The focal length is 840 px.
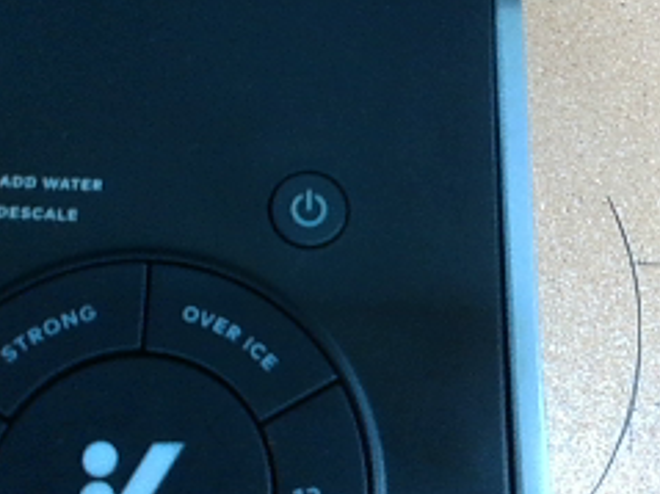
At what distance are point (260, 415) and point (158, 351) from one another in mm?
17

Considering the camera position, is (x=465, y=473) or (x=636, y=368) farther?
(x=636, y=368)

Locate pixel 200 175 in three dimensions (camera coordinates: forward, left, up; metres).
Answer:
(0.130, 0.020, 0.011)

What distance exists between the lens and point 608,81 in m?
0.481

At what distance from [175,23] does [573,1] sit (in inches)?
15.97

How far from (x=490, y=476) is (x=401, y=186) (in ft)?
0.150

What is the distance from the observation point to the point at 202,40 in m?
0.136

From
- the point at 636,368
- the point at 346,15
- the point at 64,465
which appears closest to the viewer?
the point at 64,465

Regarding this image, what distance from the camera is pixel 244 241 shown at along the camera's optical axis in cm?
12.9

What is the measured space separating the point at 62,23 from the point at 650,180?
0.403 meters

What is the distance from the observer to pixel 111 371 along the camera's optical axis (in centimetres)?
12.2

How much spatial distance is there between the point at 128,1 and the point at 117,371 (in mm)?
59

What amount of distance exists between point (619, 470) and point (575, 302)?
0.088 metres

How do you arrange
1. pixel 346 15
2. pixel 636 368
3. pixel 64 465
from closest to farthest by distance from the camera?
1. pixel 64 465
2. pixel 346 15
3. pixel 636 368

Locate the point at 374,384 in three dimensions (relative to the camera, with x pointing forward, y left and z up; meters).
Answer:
(0.127, -0.007, -0.021)

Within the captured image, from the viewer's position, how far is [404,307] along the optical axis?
5.10 inches

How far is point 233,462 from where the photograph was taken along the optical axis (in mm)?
121

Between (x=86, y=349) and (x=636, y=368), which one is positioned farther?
(x=636, y=368)

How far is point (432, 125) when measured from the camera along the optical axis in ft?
0.448

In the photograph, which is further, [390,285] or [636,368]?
[636,368]

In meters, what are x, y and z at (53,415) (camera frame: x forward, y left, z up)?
(0.120, 0.039, -0.024)

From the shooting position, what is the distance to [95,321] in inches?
4.85

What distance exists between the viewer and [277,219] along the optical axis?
0.130 meters
